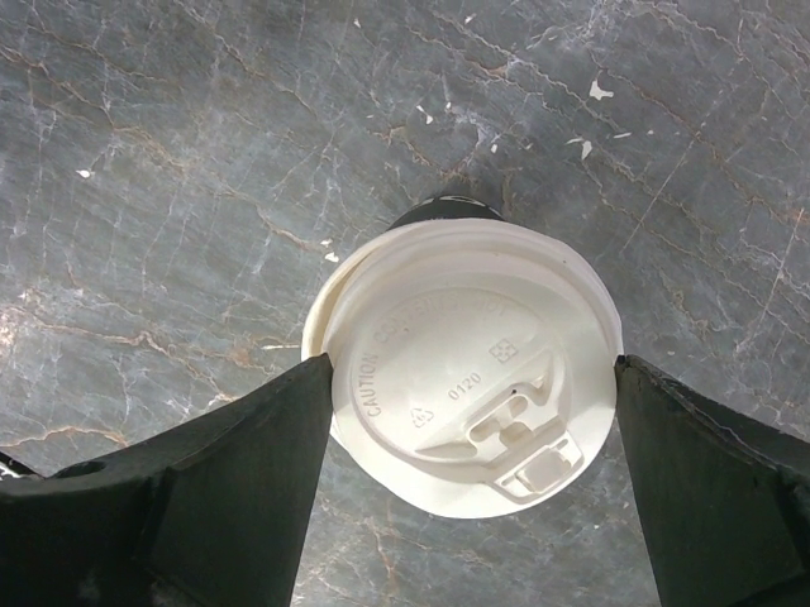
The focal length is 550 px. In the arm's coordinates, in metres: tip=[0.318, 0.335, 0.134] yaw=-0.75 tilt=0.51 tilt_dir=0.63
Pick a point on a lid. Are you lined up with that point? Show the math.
Lid: at (463, 319)
Where the gripper would land: (472, 366)
Offset right in the image: about -0.002 m
Offset up in the image: about 0.014 m
Image right, in the arm's axes = (cos(yaw), sin(yaw)) = (cos(-0.75), sin(-0.75)) = (0.732, -0.682)
Image up, in the arm's axes = (-sin(yaw), cos(yaw)) = (0.682, 0.732)
Move = offset right * image right + offset up * image up = -0.002 * (0.732, -0.682) + 0.014 * (0.682, 0.732) = (0.008, 0.012) m
New position = tip + move = (0.318, 0.335) + (0.008, 0.012) = (0.326, 0.347) m
Length of the move = sqrt(0.008^2 + 0.012^2) = 0.014 m
Lined up (within 0.02 m)? 0.014 < 0.02, so yes
